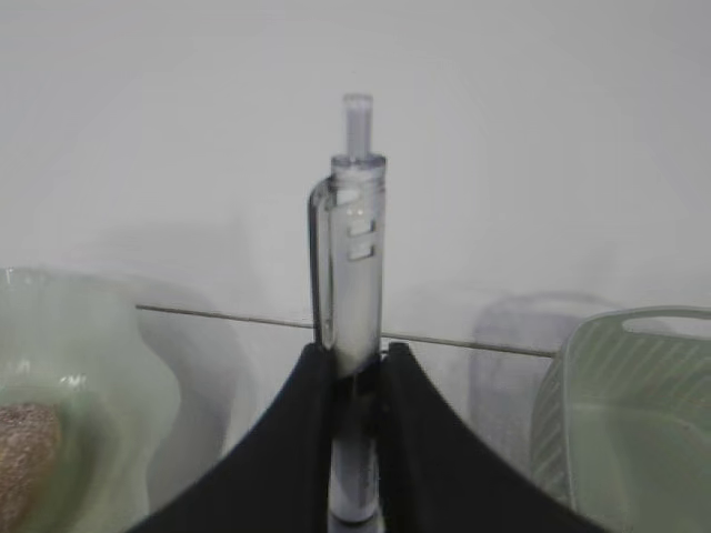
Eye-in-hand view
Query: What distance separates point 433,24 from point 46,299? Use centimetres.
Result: Around 47.0 centimetres
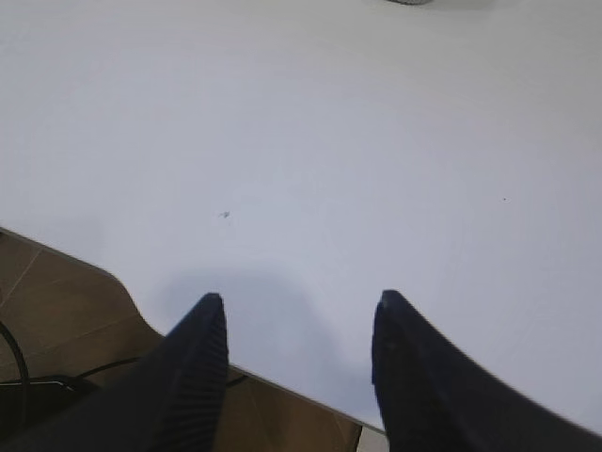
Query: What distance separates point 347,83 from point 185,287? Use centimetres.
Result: Around 23.1 centimetres
